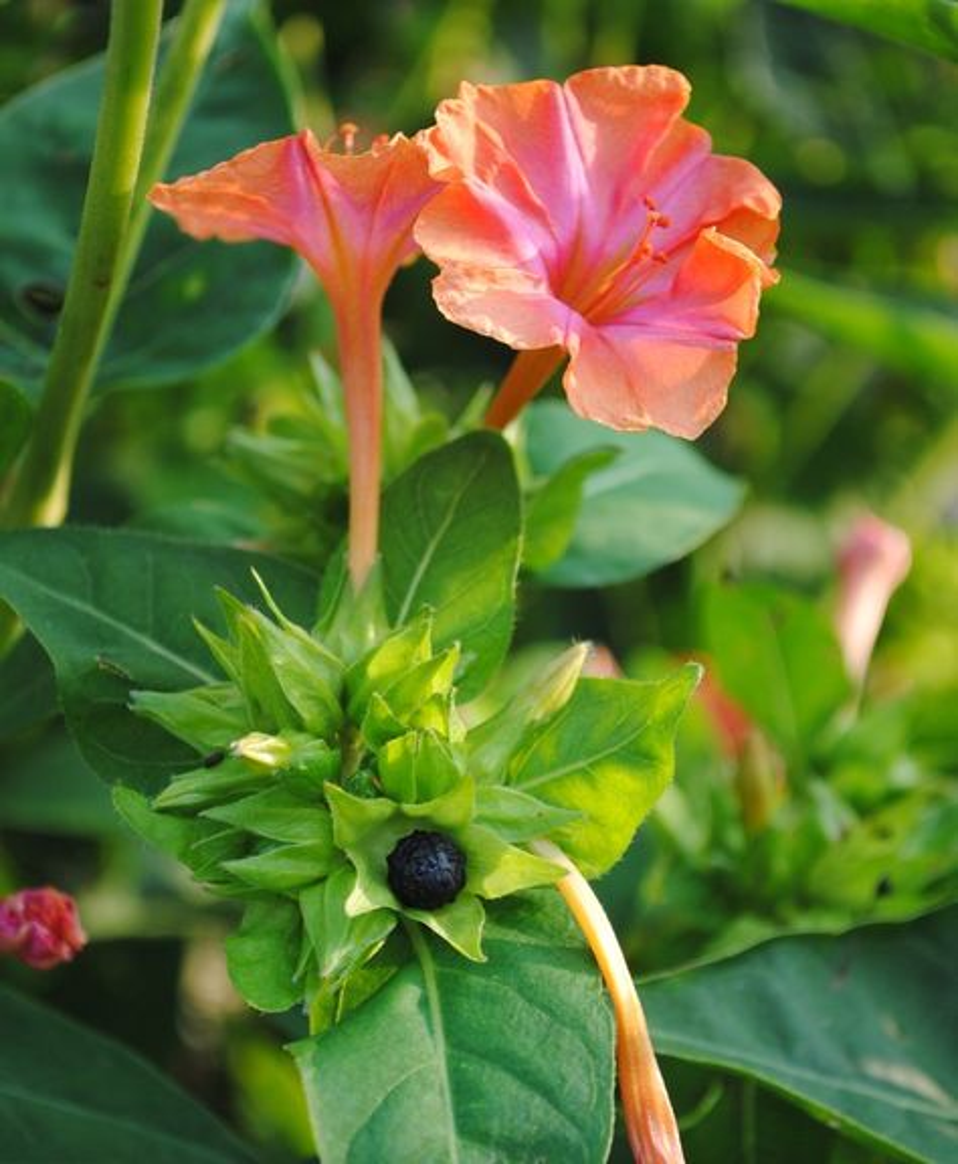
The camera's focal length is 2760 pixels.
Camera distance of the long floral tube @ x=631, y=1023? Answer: The camera is 0.282 metres from the long floral tube @ x=631, y=1023.
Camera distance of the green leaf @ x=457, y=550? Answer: The camera is 0.304 metres from the green leaf @ x=457, y=550.
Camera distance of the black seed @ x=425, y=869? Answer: The camera is 0.277 metres from the black seed @ x=425, y=869.
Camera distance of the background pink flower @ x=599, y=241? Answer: The camera is 0.307 metres from the background pink flower @ x=599, y=241.
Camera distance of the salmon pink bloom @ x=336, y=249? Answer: The camera is 0.305 metres from the salmon pink bloom @ x=336, y=249.
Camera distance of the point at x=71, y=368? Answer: The camera is 0.307 metres from the point at x=71, y=368.
